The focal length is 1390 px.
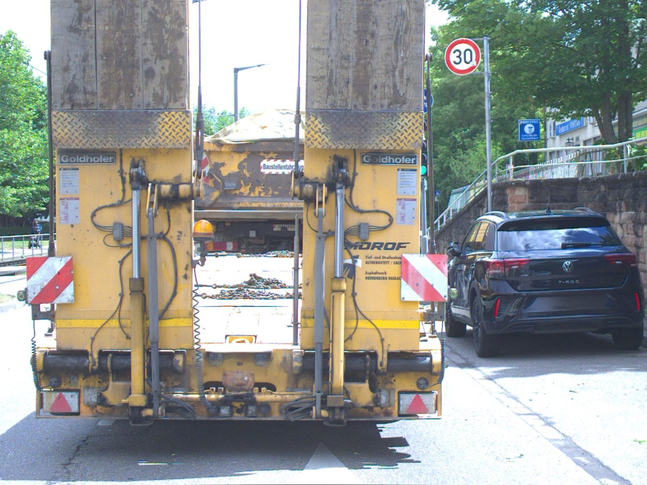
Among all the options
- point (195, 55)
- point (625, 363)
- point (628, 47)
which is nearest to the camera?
point (195, 55)

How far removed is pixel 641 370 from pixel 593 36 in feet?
49.9

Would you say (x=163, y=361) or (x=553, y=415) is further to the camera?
(x=553, y=415)

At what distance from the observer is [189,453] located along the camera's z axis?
8923 millimetres

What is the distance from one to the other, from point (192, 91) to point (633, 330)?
787cm

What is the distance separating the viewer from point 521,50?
87.2 ft

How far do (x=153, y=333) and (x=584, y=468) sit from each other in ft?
9.21

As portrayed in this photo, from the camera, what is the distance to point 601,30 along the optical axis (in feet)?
83.8

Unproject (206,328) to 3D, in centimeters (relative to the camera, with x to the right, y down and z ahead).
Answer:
(-71, 52, 845)

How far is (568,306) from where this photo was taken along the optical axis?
46.9 ft

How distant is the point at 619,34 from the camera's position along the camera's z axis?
80.8 feet

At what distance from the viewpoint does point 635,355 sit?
1469cm

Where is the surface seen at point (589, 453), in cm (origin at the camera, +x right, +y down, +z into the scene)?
(173, 137, 907)

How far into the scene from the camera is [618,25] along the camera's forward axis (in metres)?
25.0

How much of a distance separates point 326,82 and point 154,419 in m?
2.26

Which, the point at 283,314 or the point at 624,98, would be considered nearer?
the point at 283,314

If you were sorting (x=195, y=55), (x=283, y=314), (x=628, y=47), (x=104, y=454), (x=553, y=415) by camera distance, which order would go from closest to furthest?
(x=195, y=55)
(x=104, y=454)
(x=283, y=314)
(x=553, y=415)
(x=628, y=47)

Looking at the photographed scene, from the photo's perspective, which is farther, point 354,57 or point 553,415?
point 553,415

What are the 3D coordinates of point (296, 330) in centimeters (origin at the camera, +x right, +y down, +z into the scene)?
(-17, 56, 887)

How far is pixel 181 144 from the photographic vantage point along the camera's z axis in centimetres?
829

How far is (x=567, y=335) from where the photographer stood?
14534mm

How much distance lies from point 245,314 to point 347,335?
1589mm

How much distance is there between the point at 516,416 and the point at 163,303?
3609 mm
